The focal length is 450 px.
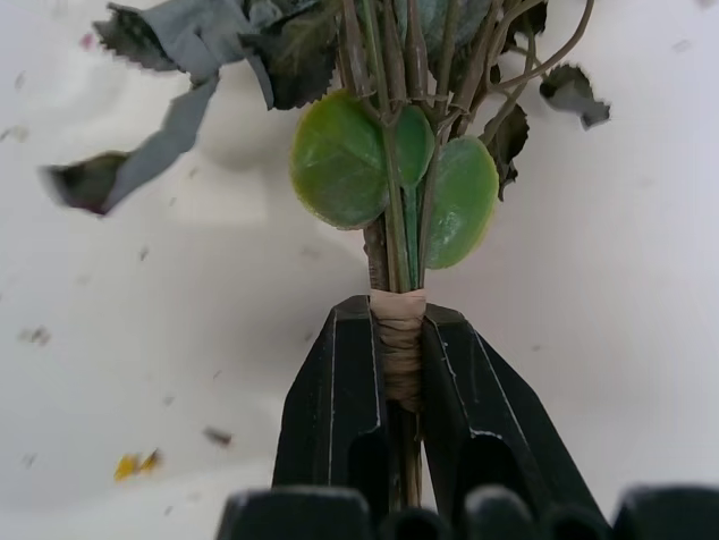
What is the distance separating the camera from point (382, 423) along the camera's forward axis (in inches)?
2.44

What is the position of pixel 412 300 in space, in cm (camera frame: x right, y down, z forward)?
(1.0, 0.6, 8.8)

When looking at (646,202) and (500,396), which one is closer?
(500,396)

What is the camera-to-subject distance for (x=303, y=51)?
0.09m

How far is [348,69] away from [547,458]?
78mm

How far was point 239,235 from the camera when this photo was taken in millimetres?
119

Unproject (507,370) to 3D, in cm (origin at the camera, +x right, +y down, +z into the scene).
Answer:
(2.4, 1.6, 7.3)

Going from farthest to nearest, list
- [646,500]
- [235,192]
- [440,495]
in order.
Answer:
[235,192]
[440,495]
[646,500]

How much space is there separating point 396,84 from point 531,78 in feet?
0.14

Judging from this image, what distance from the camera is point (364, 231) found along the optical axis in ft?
0.32

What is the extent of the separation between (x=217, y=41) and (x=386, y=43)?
38mm

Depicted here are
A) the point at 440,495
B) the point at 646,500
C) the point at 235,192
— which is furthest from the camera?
the point at 235,192

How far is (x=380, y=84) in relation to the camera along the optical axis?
89 millimetres

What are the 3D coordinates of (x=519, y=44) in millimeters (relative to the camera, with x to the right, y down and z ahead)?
(43, -60, 119)

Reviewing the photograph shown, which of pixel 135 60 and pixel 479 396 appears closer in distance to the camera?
pixel 479 396

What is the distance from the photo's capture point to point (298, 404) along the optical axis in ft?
0.22

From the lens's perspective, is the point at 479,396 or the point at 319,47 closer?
the point at 479,396

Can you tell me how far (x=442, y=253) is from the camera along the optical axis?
98 millimetres

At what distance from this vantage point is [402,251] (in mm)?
91

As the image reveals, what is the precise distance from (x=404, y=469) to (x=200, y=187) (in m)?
0.09

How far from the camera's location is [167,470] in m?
0.12

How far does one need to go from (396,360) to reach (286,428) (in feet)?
0.09

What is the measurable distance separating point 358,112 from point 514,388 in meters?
0.06
